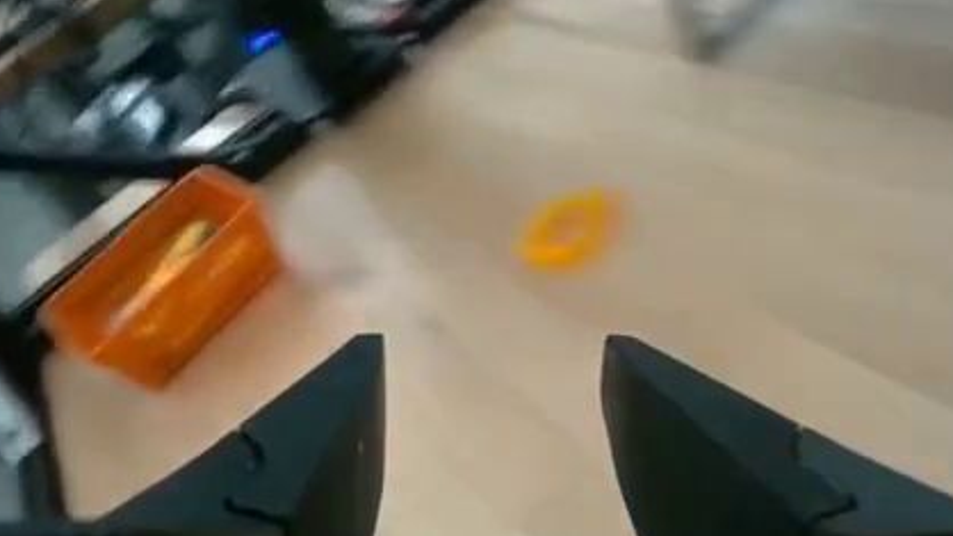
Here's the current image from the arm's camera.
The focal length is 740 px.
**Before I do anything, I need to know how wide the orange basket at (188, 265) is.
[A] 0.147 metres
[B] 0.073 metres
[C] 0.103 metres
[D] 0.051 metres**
A

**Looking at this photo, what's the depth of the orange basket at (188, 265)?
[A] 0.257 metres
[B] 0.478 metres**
B

